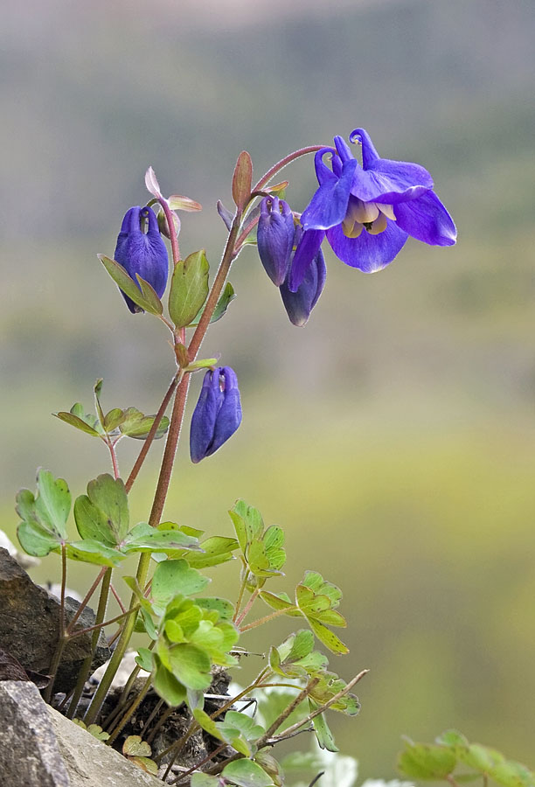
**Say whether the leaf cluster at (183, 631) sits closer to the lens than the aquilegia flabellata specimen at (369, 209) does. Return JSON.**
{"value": true}

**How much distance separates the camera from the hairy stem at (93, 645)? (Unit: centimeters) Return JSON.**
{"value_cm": 36.1}

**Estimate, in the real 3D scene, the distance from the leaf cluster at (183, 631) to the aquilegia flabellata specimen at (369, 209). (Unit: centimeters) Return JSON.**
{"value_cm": 14.9}

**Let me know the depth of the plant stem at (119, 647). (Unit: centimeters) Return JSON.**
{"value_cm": 36.1}

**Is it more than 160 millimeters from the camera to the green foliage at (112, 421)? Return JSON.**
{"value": true}

